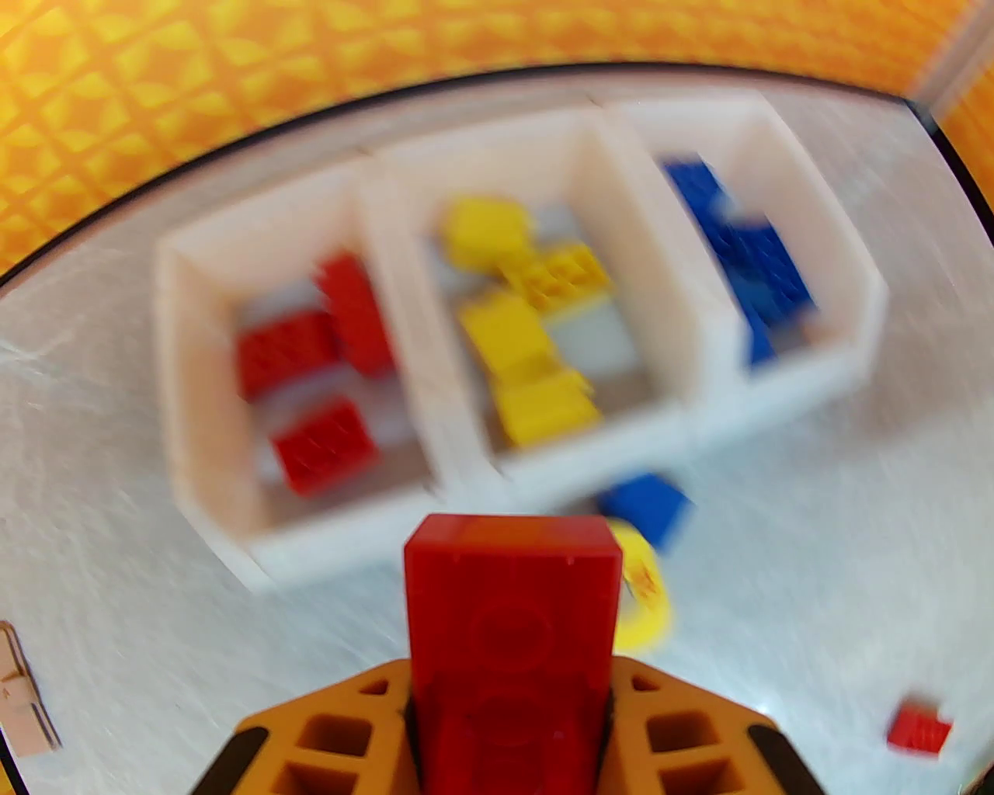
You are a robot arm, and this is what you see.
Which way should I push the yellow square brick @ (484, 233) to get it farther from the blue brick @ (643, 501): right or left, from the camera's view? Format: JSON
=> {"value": "left"}
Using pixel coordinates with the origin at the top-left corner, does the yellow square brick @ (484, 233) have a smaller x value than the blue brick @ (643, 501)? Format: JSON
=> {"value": "yes"}
